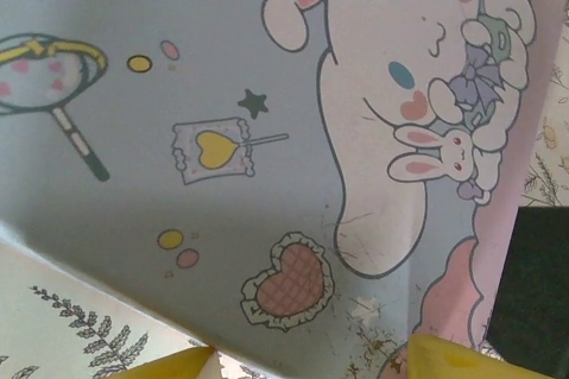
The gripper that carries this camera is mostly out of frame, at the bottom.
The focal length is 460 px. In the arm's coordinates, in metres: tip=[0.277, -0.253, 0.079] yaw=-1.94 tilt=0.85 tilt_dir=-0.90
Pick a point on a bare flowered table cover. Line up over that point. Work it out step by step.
Bare flowered table cover: at (2, 317)
Where the gripper would land: (312, 366)
Offset right in the image ~ -0.058 m
Offset up in the image ~ 0.010 m
Image right, in the arm's axes = (cos(yaw), sin(yaw)) = (cos(-1.94), sin(-1.94)) = (-0.361, -0.933)
Image up, in the arm's axes = (-sin(yaw), cos(yaw)) = (0.933, -0.361)
Move = offset right * image right + offset up * image up = -0.058 * (-0.361, -0.933) + 0.010 * (0.933, -0.361) = (0.030, 0.051) m
Goal = tip + move = (0.277, -0.253) + (0.030, 0.051) = (0.307, -0.202) m
Length of the move = sqrt(0.030**2 + 0.051**2) = 0.059 m
Lined up to begin with (within 0.02 m)? 0.059 >= 0.02, so no
